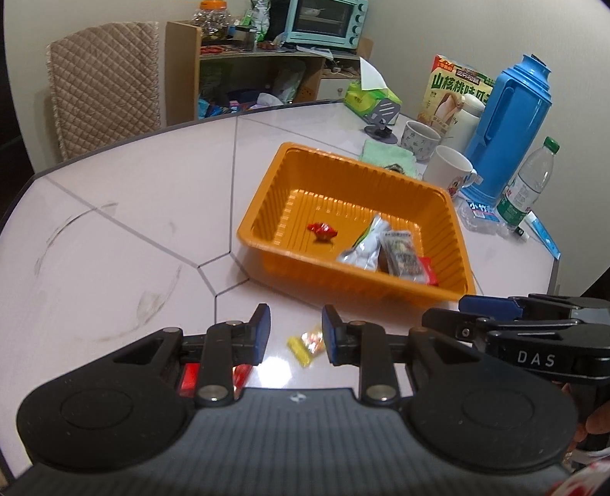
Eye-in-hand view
Please determine whether the yellow-wrapped candy at <305, 344> is closer to the camera than the blue thermos at <508, 126>.
Yes
How much is the distance from the blue thermos at <508, 126> to the silver packet at <365, 246> (metres)? Reply in plain English.
Somewhere around 0.406m.
Measure the straight-line distance from the tissue pack at <367, 96> to the orange tray at <262, 213>. Measure in metres. Reply in plain English.
Close to 0.537m.
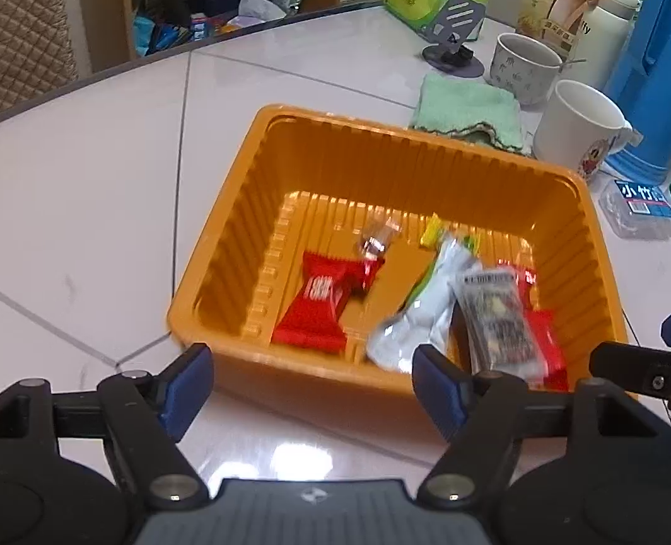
How much is the distance from the red packet at <316, 303> to the silver sachet at <420, 319> (metres)? Reply in plain English.
Somewhere around 0.068m.
Measure the straight-line distance from the orange ribbed tray at <225, 243> to the point at <422, 156>. Measure in metres. Reply in plain English.
Close to 0.172m.
